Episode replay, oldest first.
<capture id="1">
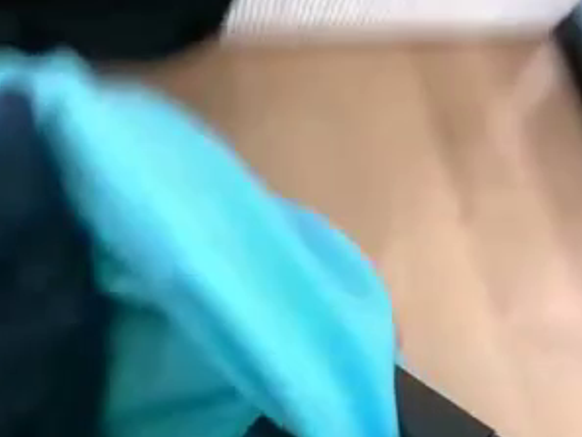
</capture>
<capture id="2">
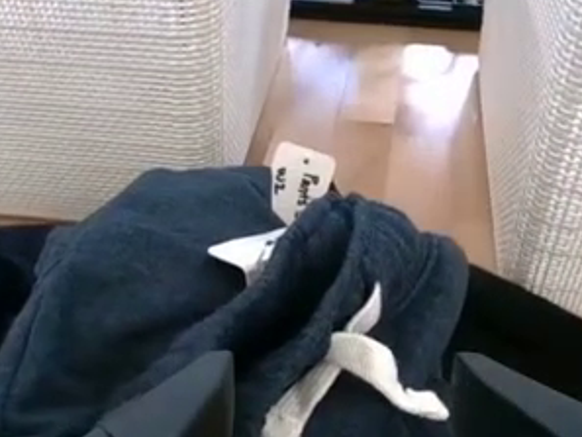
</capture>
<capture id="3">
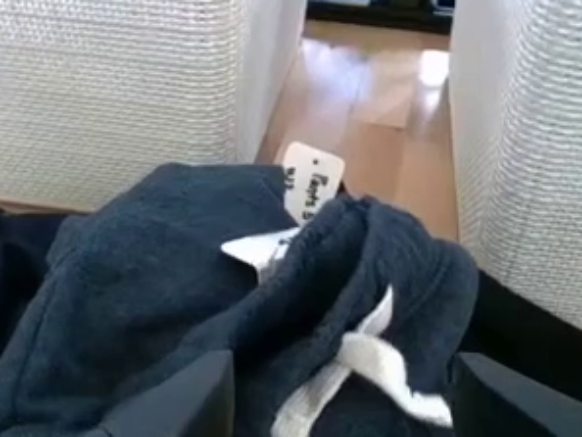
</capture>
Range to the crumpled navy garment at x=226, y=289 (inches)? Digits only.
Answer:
7.9
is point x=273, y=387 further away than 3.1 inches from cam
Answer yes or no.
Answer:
yes
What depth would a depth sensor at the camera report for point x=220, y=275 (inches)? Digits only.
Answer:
8.0
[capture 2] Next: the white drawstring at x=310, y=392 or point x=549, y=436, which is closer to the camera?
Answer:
point x=549, y=436
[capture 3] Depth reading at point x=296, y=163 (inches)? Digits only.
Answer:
14.2
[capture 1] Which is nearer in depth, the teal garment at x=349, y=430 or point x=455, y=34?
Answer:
teal garment at x=349, y=430
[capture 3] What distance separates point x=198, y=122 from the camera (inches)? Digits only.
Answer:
14.2
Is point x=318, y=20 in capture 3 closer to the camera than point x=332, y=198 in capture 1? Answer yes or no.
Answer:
no
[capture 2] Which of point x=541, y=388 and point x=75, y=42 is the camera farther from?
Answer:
point x=75, y=42
